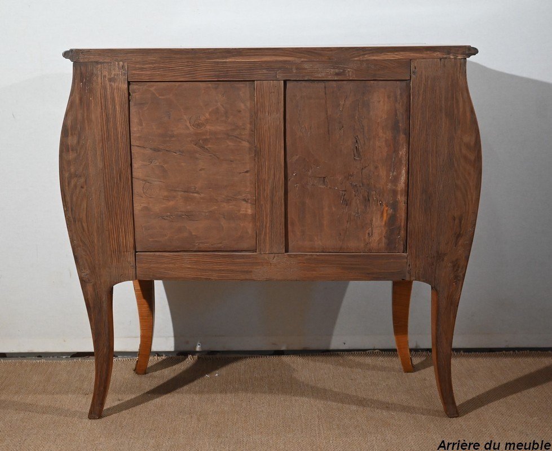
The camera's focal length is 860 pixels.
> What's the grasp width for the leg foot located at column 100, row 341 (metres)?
0.05
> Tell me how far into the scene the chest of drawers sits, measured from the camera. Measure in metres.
1.95
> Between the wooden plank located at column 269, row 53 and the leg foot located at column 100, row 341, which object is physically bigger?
wooden plank
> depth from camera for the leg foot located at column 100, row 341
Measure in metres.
2.08
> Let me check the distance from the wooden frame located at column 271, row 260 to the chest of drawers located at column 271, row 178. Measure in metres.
0.19
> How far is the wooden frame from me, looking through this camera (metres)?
1.99
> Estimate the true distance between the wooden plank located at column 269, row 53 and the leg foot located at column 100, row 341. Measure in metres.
0.80
